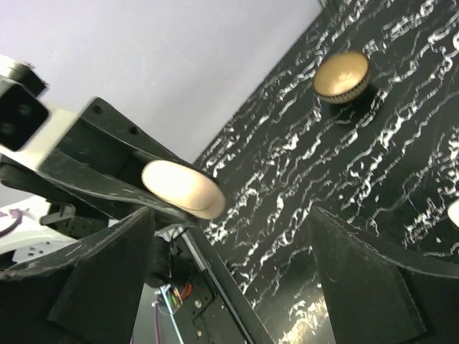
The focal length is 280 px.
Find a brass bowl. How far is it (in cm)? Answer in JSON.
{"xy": [343, 76], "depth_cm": 57.7}
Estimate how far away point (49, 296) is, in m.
0.066
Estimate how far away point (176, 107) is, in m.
0.749
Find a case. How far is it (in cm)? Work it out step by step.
Pixel: (178, 188)
Opposite edges: (143, 168), (224, 207)
Size in pixels = √((224 − 143)² + (207 − 168)²) = 90 px
Physical size ≈ 5.8 cm
Depth = focal length × physical size / size in pixels = 280 × 5.8 / 90 = 18.0 cm
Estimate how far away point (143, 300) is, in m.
0.687
